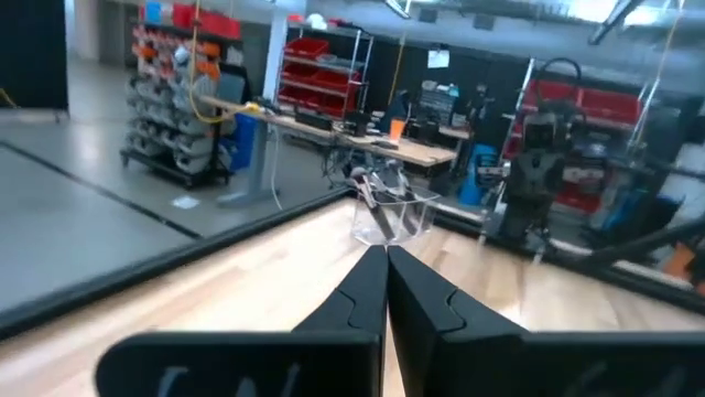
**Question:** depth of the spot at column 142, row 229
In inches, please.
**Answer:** 85.7in.

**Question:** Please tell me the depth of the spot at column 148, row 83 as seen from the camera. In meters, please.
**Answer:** 2.810m.

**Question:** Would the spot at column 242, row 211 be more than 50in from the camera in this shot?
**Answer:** Yes.

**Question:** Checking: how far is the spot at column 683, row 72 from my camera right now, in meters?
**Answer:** 3.298m.

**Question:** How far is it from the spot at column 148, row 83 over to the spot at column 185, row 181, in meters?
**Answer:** 0.821m.

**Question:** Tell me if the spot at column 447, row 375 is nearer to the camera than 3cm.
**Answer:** No.

